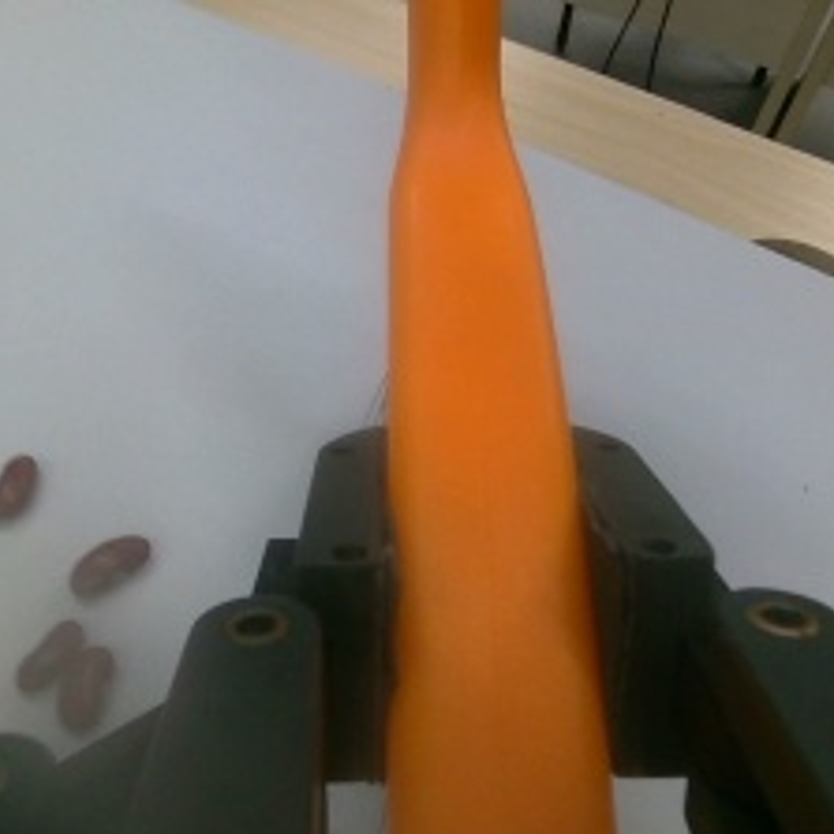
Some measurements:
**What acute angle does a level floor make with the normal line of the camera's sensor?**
about 50°

